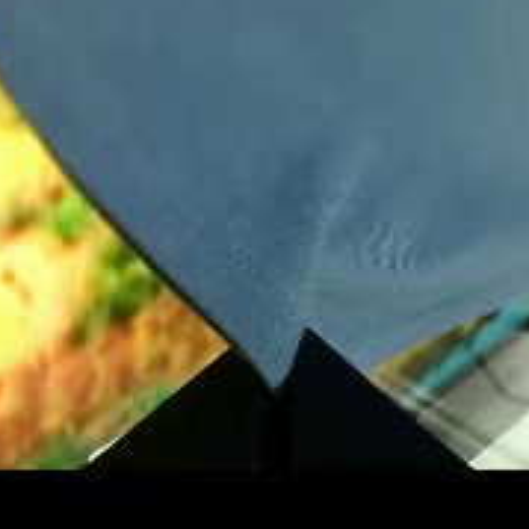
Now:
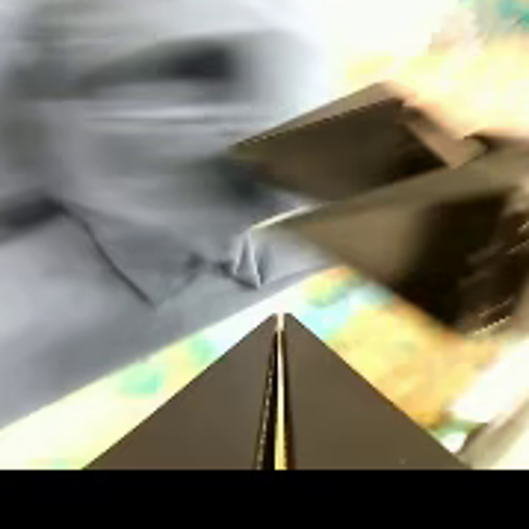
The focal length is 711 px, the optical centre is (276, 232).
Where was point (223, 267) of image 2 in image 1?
out of view
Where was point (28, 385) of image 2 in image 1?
out of view
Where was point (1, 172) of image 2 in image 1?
out of view
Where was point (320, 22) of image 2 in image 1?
out of view
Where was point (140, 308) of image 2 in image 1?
out of view
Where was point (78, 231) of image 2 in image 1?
out of view
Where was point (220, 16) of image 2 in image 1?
out of view
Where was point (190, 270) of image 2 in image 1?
out of view
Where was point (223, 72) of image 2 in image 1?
out of view
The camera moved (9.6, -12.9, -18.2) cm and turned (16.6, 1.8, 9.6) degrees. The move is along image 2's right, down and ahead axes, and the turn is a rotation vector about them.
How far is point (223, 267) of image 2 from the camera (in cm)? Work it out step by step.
Same point in image 1: out of view, so can't triangulate
Depth: about 48.5 cm
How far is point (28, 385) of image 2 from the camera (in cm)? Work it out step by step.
Same point in image 1: out of view, so can't triangulate
Depth: about 39.7 cm
